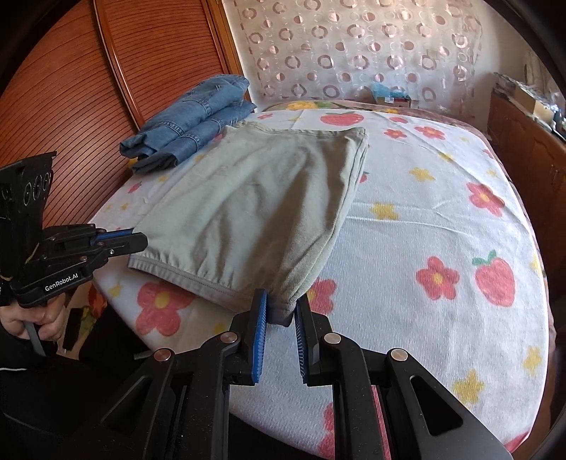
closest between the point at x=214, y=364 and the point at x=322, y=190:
the point at x=214, y=364
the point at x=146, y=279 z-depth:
18.7 cm
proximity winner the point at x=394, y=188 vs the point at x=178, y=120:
the point at x=394, y=188
